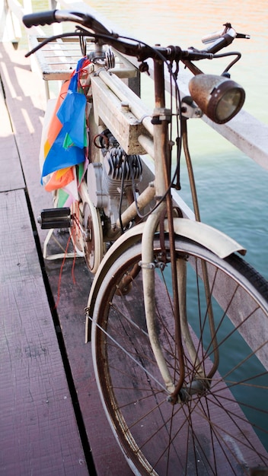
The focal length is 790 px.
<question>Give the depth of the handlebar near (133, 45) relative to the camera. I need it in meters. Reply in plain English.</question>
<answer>1.70m, roughly.</answer>
